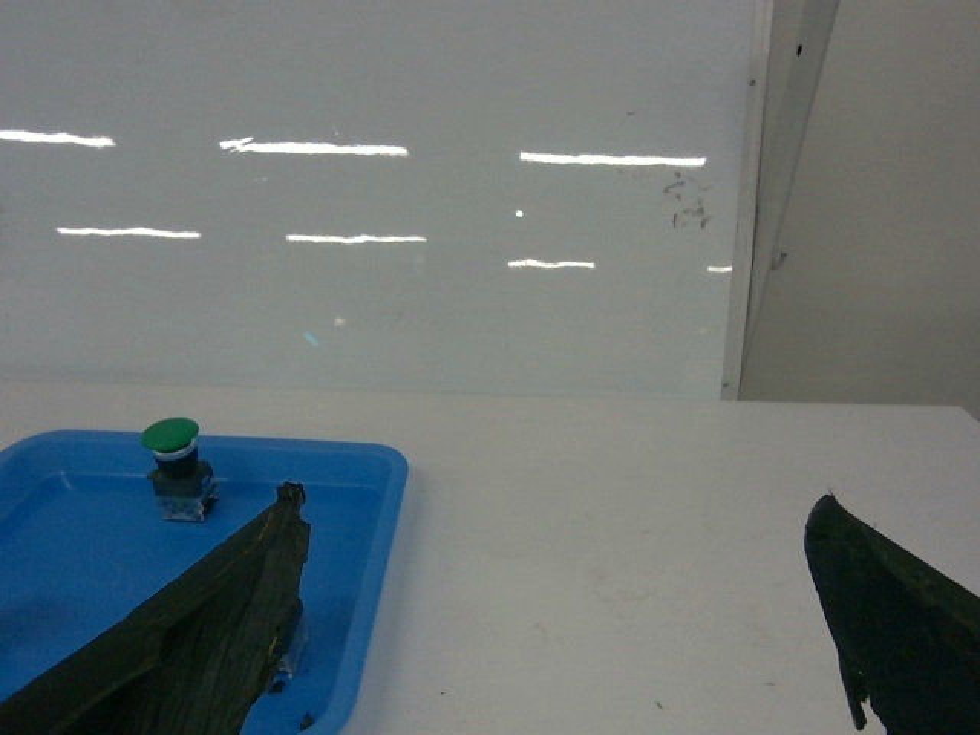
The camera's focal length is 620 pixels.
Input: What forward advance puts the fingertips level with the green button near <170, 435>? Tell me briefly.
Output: Approx. 0.278 m.
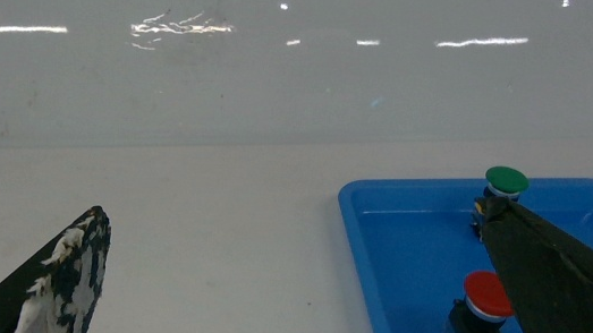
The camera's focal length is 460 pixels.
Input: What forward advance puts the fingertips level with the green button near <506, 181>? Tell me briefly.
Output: Approx. 0.271 m.
